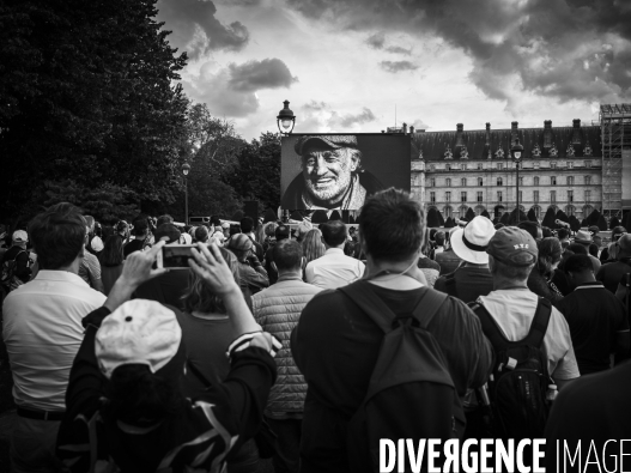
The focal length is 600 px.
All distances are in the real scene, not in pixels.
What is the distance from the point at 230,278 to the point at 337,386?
62 centimetres

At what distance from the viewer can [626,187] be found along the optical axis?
7216 cm

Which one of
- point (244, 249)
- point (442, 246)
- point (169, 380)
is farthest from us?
point (442, 246)

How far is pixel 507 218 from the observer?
26.6 metres

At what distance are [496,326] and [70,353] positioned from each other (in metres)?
2.39

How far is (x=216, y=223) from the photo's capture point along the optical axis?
49.7 ft

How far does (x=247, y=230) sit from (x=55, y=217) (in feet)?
24.7

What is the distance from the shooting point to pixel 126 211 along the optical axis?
2854cm

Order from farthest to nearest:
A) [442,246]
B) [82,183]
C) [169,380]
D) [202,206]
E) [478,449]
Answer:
[202,206] > [82,183] > [442,246] > [478,449] > [169,380]

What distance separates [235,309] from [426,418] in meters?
0.84

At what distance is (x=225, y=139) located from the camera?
69.9 metres

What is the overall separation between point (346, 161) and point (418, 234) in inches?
980

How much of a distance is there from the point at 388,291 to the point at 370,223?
32 cm

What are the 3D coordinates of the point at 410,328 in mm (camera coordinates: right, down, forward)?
(365, 356, 2290)

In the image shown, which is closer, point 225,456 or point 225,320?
point 225,456

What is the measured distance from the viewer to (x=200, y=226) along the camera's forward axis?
9.69 metres

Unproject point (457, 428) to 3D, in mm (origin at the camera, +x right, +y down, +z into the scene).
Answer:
(573, 770, 2381)

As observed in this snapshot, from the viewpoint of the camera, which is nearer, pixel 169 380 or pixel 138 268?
pixel 169 380

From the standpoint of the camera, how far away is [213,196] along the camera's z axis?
184 feet

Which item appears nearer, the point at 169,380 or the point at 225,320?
the point at 169,380

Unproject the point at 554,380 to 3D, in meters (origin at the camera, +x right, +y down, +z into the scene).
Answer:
(1.39, 0.83, 3.42)

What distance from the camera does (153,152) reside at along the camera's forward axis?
2793cm

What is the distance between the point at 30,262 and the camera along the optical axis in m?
9.06
